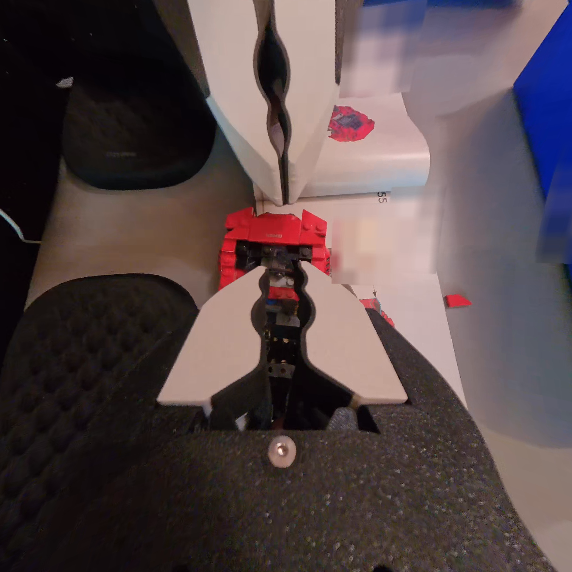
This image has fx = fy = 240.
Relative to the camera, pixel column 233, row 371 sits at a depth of 2.8 inches.
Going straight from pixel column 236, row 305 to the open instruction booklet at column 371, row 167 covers 5.7 inches.
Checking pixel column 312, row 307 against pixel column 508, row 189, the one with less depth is pixel column 312, row 307.
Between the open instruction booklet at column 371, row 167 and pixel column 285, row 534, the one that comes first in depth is pixel column 285, row 534.
